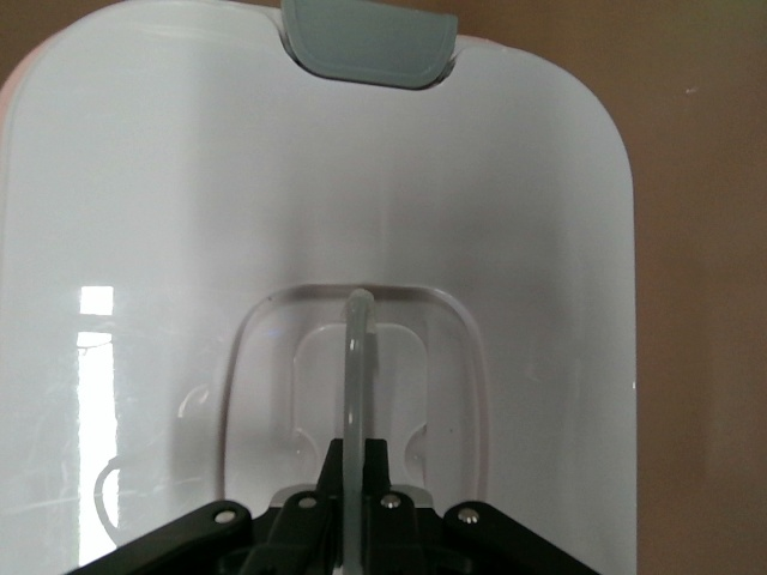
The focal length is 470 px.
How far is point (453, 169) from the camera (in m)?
0.204
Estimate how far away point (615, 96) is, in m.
0.312
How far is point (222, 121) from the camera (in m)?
0.187
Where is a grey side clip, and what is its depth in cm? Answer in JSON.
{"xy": [352, 41], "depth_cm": 19.1}
